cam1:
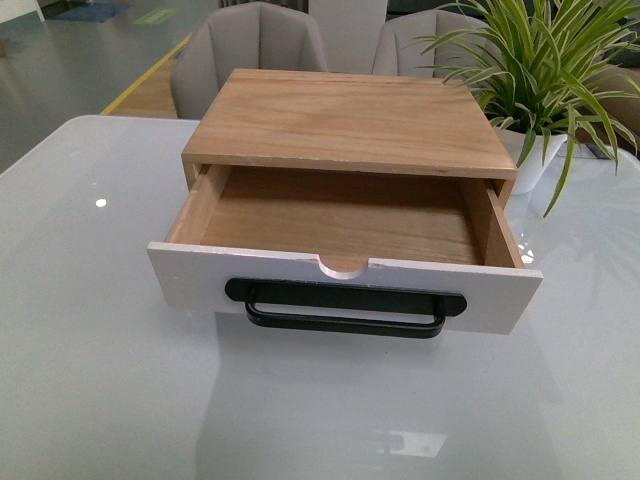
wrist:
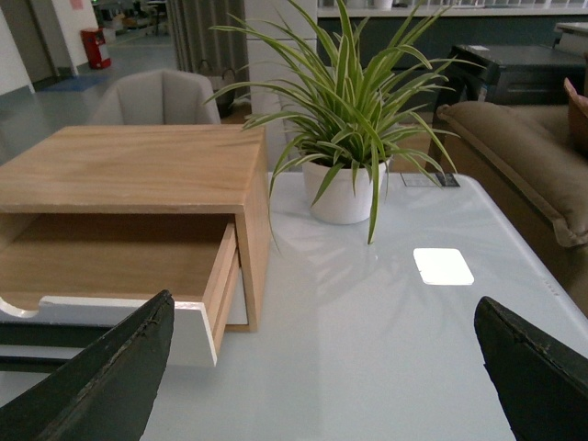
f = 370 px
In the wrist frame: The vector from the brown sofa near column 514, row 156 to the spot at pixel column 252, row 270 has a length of 1.12 metres.
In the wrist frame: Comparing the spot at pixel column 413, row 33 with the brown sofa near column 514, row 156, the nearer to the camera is the spot at pixel column 413, row 33.
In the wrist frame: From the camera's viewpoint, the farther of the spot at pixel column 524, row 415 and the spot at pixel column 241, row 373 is the spot at pixel column 241, row 373.
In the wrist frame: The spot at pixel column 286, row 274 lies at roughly 0.62 metres from the camera.
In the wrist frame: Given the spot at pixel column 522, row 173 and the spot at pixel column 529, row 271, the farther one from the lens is the spot at pixel column 522, row 173.
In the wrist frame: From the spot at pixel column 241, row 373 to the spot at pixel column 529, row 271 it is 0.52 metres.
